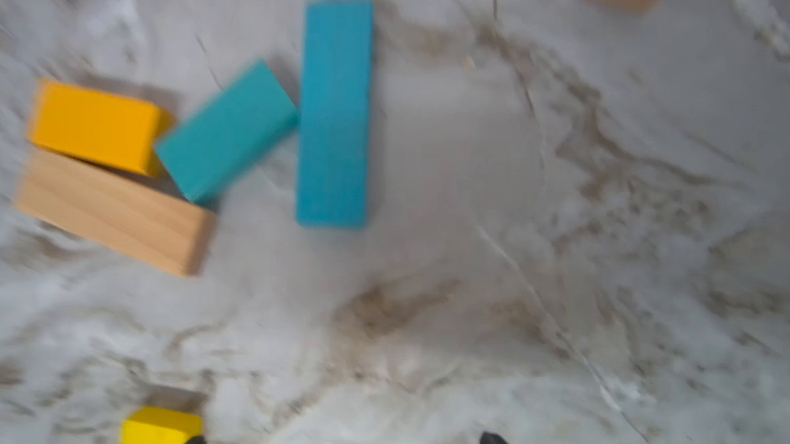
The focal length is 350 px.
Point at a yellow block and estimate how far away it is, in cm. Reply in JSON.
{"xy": [96, 126], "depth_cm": 15.8}
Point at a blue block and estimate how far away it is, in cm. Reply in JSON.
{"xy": [338, 21], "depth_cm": 14.8}
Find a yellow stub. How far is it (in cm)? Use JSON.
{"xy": [159, 431], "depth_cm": 14.7}
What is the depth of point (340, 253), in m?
0.156
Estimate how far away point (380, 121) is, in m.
0.158
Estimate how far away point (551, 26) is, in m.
0.151
